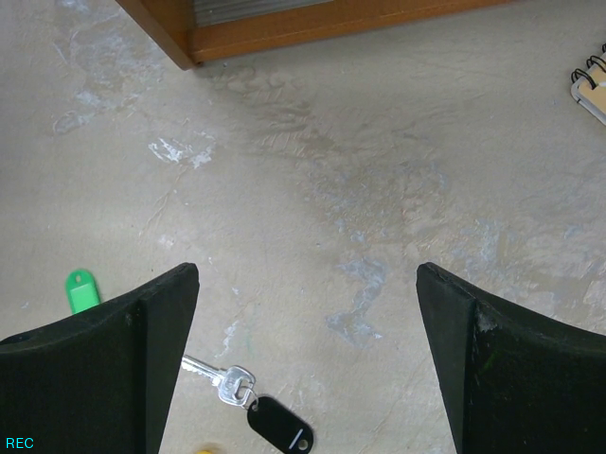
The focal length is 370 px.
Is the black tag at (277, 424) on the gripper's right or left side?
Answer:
left
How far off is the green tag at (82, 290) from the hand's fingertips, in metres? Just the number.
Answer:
0.193
